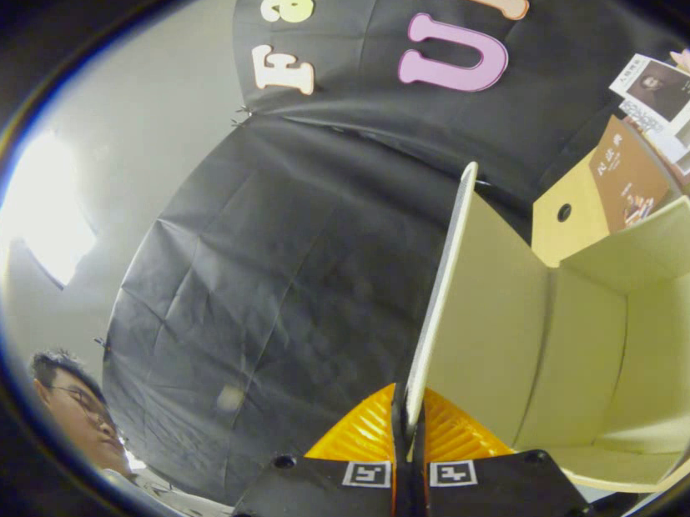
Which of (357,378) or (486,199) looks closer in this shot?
(357,378)

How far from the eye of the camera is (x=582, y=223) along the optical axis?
17.44 inches

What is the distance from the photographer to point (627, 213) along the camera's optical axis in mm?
251

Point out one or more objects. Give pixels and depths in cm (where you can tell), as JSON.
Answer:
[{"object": "brown book", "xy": [627, 177], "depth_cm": 24.5}, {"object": "box", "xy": [672, 319]}]

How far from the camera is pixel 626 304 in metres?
0.222

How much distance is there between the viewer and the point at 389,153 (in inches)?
38.67

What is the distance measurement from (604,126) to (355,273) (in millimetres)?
929

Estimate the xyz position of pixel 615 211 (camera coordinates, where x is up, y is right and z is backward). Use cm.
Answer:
(11.1, 44.6, -28.9)

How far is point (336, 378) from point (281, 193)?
74.7 centimetres

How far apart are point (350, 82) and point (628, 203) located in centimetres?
93.3

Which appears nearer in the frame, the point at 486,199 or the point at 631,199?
the point at 631,199

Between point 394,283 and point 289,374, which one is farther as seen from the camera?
point 394,283

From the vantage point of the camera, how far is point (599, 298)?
0.723 ft

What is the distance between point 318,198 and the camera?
96.4 cm

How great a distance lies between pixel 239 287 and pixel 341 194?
501mm

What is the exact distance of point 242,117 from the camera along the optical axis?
1241mm

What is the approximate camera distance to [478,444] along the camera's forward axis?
6.7 centimetres

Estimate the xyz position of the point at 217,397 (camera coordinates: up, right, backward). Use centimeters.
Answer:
(-44.3, -41.0, -65.0)
